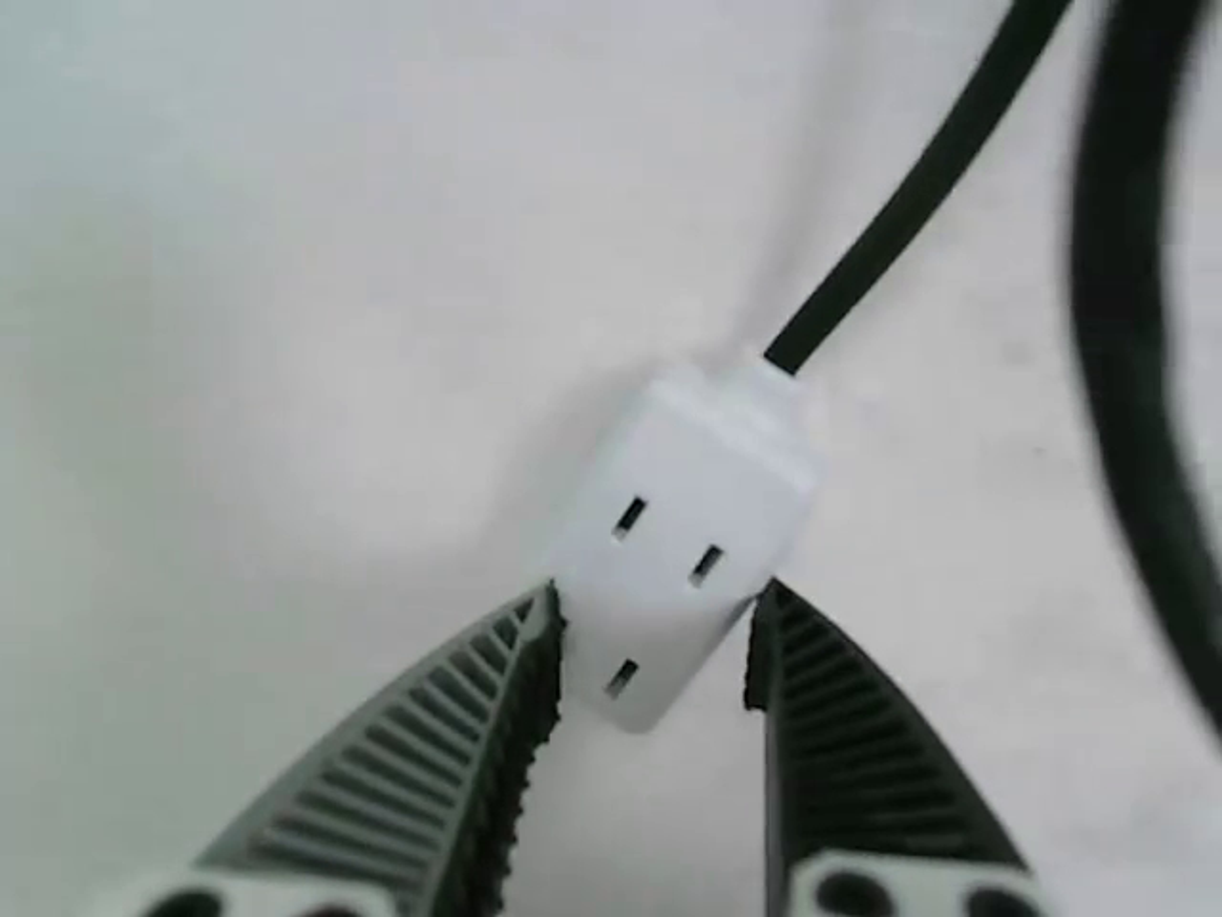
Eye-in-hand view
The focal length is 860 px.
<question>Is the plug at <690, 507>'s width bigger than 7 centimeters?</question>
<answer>No.</answer>
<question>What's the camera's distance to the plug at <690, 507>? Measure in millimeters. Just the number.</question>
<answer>123</answer>
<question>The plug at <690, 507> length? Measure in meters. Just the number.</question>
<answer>0.060</answer>
